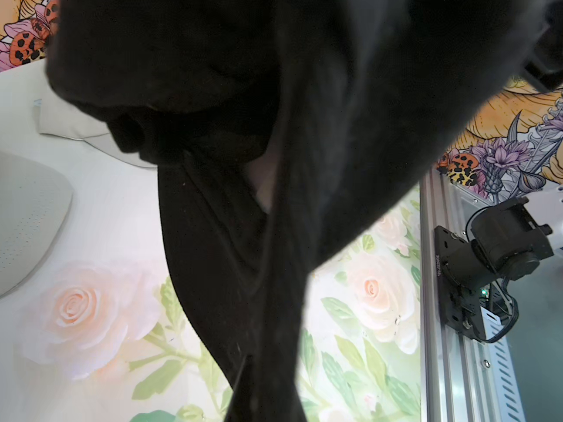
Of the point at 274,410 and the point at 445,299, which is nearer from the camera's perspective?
the point at 274,410

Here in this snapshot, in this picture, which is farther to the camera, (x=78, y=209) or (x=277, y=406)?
(x=78, y=209)

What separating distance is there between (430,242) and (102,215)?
53.4 cm

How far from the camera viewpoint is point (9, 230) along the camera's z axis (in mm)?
281

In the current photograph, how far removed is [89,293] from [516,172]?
0.84 metres

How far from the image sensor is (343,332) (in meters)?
0.38

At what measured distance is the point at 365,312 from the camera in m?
0.41

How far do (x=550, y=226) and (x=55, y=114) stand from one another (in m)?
0.67

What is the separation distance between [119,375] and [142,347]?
0.03 meters

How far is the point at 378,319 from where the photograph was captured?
408mm

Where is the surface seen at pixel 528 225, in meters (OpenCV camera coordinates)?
(0.328, 0.017, 0.406)

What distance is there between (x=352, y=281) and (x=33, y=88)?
0.54 metres

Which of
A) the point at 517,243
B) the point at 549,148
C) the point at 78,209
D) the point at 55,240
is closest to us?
the point at 55,240

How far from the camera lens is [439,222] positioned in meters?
0.60

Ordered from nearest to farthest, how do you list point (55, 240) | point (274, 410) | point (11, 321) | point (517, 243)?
point (274, 410) → point (11, 321) → point (55, 240) → point (517, 243)

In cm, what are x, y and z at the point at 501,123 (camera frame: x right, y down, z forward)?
(46.6, -17.5, 64.1)

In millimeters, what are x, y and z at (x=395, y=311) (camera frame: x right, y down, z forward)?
(161, 134, 429)

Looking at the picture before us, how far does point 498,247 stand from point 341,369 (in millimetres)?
271

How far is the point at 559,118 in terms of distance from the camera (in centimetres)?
60.4

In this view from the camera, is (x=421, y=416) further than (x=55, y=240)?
Yes

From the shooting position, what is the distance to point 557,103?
593 mm

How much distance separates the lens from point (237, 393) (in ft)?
0.24

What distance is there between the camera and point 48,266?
288mm
